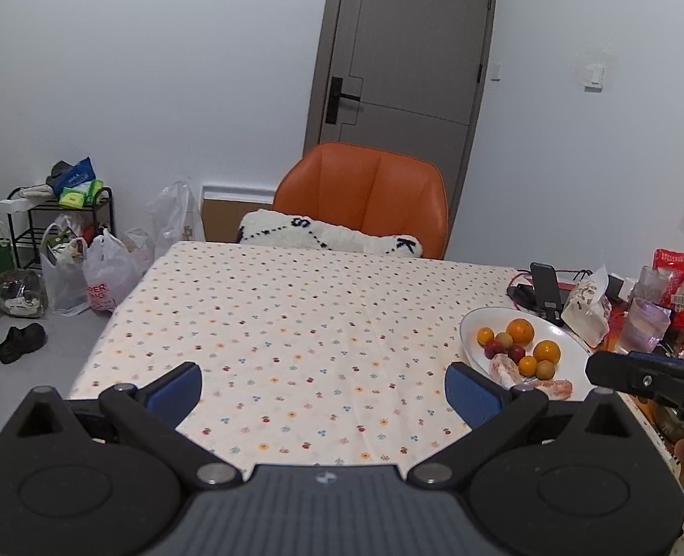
Input: Between the white plate at column 572, row 343 and point column 417, row 532, how far is it? A rough figure will do.
Output: About 52 centimetres apart.
Input: Between point column 205, row 133 and point column 59, row 35, how far is it? A rough figure will do.
Output: About 108 centimetres apart.
Input: Between point column 365, row 458 and point column 74, row 361, how far is it? A rough figure will do.
Output: About 144 centimetres apart.
Input: Between point column 69, row 239 and point column 531, row 258, how far is it? A rough figure will do.
Output: About 206 centimetres apart.
